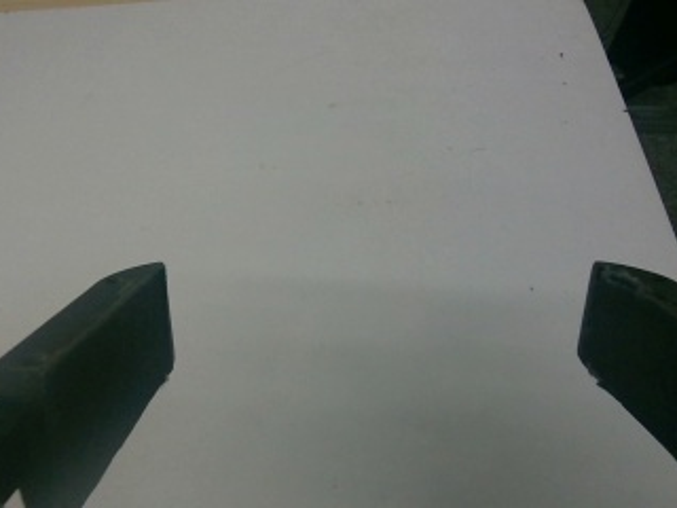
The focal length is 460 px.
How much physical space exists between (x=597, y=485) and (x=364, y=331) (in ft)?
0.263

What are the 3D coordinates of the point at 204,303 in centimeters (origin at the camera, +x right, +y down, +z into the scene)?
(-5.1, 1.9, 17.4)

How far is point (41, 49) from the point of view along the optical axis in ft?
0.988

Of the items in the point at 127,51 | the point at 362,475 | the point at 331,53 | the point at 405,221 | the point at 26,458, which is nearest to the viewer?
the point at 26,458

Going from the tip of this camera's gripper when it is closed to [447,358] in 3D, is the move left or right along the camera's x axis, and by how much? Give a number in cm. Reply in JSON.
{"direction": "right", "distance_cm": 2.9}

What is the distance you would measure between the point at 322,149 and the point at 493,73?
0.099 meters

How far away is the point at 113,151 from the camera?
0.760ft

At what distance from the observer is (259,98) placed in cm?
24.4

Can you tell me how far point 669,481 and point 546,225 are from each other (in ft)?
0.298

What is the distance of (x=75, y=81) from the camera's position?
0.274 m

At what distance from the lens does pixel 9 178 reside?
0.229 m

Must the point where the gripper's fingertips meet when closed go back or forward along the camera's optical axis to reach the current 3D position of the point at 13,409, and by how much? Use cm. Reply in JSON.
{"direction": "back", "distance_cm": 5.3}

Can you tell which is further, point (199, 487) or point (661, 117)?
point (661, 117)

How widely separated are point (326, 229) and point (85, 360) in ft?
0.423

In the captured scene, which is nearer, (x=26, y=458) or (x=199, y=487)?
(x=26, y=458)

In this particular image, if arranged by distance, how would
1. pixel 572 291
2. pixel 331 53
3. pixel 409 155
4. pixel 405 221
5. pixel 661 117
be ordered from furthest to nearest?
1. pixel 661 117
2. pixel 331 53
3. pixel 409 155
4. pixel 405 221
5. pixel 572 291

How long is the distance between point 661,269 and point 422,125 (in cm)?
11.4

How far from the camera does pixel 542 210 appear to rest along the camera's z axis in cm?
18.3

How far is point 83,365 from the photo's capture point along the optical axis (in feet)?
0.218

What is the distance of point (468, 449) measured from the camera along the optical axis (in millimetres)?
136

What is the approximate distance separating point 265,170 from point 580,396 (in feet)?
0.502

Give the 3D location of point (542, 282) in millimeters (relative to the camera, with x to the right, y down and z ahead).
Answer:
(73, 10, 165)

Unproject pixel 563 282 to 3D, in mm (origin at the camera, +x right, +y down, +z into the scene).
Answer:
(80, 10, 164)

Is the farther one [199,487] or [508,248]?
[508,248]

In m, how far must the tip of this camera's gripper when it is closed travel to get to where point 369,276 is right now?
0.062

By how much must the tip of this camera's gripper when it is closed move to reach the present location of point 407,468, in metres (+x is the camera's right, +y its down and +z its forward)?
(0.013, 0.057, 0.022)

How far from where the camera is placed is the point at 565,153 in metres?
0.199
